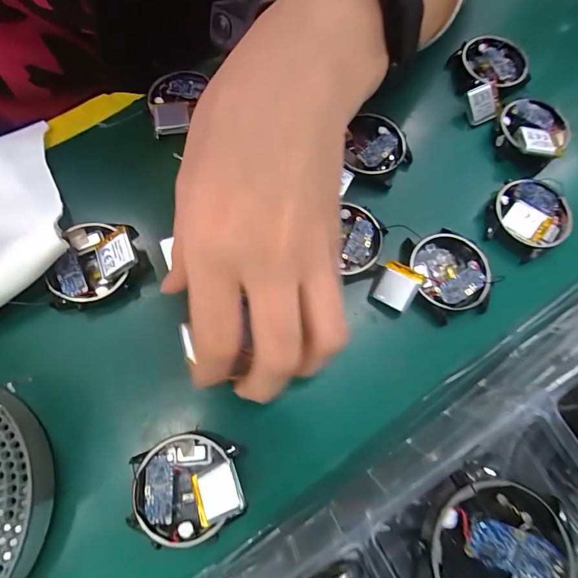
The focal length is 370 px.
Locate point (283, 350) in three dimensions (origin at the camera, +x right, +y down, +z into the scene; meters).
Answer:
(-0.002, 0.024, 0.142)

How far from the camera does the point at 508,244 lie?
0.22 meters

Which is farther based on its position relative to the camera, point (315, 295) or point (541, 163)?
point (541, 163)

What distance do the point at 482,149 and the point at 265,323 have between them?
0.38 metres

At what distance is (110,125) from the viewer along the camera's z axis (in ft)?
0.76

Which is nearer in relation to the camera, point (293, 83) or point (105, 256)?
point (293, 83)

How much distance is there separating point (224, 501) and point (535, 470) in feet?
0.40

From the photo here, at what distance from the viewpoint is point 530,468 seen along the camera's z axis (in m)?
0.13

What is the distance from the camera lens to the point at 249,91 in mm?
135

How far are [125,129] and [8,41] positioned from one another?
85 mm

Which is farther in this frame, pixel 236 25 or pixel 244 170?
pixel 236 25

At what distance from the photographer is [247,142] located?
13.3 centimetres

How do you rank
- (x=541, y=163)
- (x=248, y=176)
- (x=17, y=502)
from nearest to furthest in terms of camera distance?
(x=248, y=176) → (x=17, y=502) → (x=541, y=163)

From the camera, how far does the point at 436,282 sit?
202 mm

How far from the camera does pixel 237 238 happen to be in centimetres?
13.0

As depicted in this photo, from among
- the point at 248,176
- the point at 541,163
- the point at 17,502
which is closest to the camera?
the point at 248,176

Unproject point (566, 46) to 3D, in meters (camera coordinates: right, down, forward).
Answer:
(0.276, -0.242, 0.365)

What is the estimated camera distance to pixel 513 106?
24.0cm

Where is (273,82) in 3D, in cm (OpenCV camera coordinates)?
(-0.6, -7.5, 13.4)

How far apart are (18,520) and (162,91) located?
241mm

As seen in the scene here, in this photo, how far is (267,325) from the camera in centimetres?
13.8

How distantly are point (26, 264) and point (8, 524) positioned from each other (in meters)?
0.12
